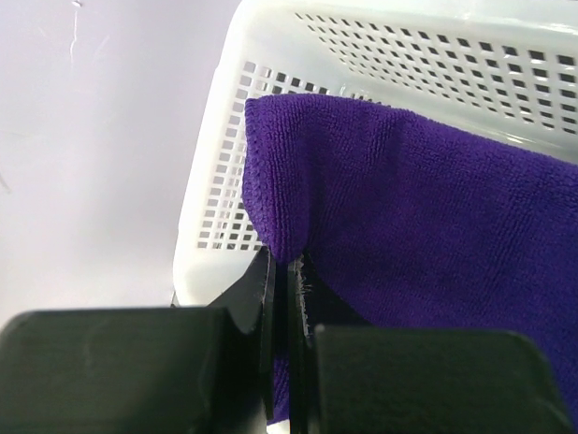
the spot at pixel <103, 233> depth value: 43 cm
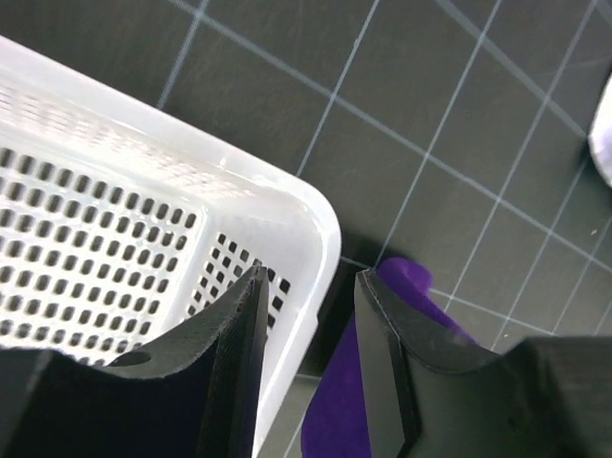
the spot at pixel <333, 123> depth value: 31 cm
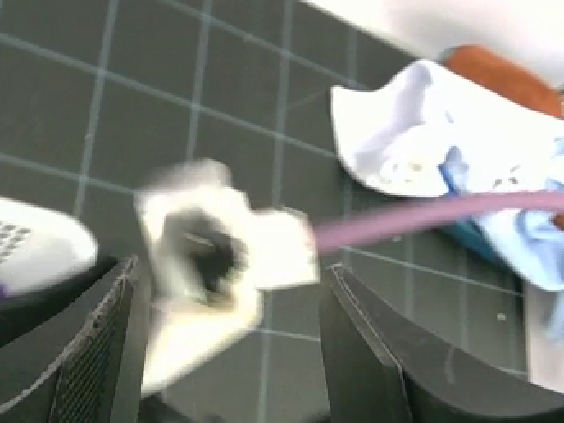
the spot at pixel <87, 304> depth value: 11 cm
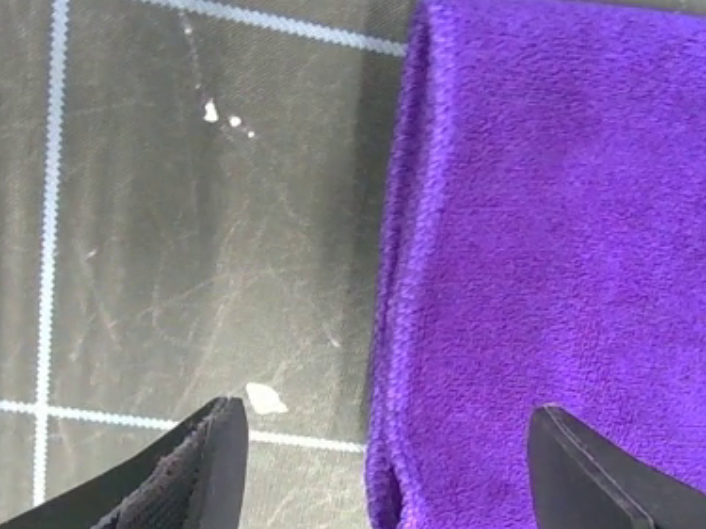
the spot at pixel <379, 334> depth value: 19 cm
